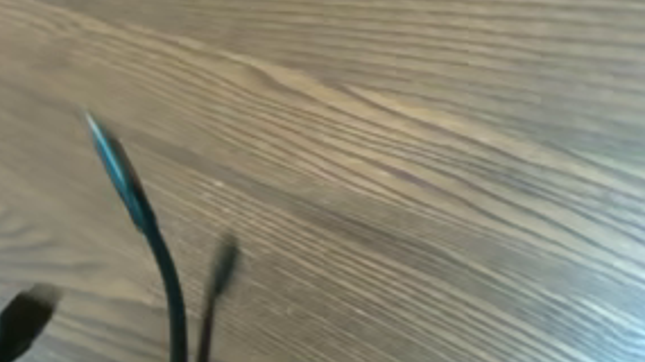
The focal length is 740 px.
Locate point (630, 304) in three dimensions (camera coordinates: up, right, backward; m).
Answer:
(-0.055, 0.138, -0.330)

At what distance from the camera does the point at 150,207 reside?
483 mm

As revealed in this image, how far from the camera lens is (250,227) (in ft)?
1.447

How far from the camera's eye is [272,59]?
476 mm

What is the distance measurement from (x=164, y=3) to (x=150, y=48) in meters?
0.037

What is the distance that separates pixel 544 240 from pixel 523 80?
0.290 ft

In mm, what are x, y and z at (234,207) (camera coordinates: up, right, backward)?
(-16, -54, -452)

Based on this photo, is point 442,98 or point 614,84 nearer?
point 614,84

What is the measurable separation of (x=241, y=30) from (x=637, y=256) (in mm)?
290

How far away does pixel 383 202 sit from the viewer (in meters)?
0.405

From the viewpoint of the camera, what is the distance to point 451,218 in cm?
38.3

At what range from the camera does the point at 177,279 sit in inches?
17.85

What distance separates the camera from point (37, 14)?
0.614 m

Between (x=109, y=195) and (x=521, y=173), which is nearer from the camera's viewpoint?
(x=521, y=173)

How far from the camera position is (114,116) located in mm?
528

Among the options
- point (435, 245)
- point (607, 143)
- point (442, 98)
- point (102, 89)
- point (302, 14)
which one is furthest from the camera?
point (102, 89)

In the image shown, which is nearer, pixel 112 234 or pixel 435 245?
pixel 435 245

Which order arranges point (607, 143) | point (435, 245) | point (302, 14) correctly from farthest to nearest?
point (302, 14) > point (435, 245) > point (607, 143)

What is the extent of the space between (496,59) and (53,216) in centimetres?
32.7

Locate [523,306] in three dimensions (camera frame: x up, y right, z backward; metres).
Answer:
(-0.060, 0.096, -0.351)

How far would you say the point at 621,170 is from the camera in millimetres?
351

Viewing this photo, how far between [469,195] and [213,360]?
17.3 cm
